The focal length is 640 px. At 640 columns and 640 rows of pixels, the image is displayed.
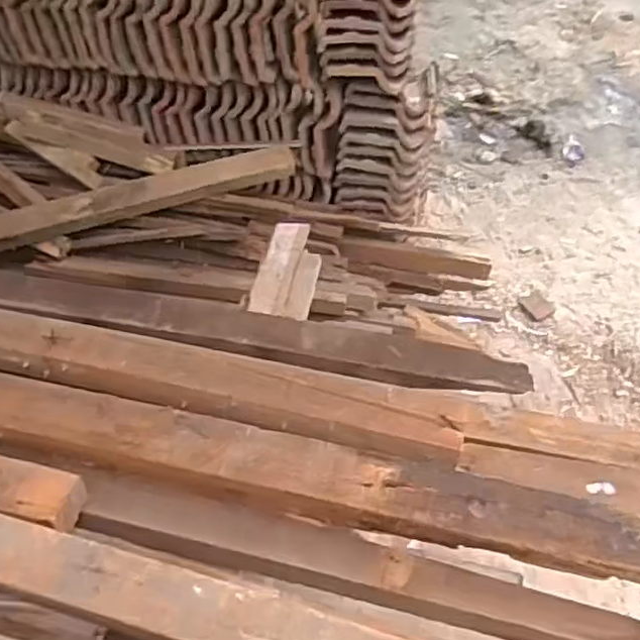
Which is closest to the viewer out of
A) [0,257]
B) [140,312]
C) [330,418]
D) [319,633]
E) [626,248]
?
[319,633]

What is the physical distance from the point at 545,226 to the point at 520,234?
117mm

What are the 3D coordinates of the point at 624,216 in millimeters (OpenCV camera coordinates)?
(1169, -398, 2477)

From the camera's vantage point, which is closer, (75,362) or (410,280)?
(75,362)

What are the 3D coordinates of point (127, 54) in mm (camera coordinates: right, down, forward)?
(-474, -656, 1567)

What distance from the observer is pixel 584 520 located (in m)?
0.58

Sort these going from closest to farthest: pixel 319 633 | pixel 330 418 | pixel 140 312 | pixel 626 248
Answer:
pixel 319 633 → pixel 330 418 → pixel 140 312 → pixel 626 248

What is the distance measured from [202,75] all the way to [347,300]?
66.1 centimetres

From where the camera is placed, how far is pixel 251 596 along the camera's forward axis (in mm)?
525

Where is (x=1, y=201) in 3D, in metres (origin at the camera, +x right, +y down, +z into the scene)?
(-0.798, -0.297, 1.588)

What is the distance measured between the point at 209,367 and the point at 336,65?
110.8 cm

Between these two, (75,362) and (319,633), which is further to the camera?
(75,362)

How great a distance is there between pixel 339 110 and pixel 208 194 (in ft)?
1.32

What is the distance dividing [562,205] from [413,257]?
105.9 cm

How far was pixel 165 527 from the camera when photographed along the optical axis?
627 millimetres

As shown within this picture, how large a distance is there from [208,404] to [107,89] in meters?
1.27

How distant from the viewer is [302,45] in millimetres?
1552

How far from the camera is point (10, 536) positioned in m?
0.55

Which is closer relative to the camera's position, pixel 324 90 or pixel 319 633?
pixel 319 633

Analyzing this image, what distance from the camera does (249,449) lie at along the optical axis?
0.62m

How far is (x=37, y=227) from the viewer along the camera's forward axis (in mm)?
1562

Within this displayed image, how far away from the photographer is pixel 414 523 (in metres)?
0.59

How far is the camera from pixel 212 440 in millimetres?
634
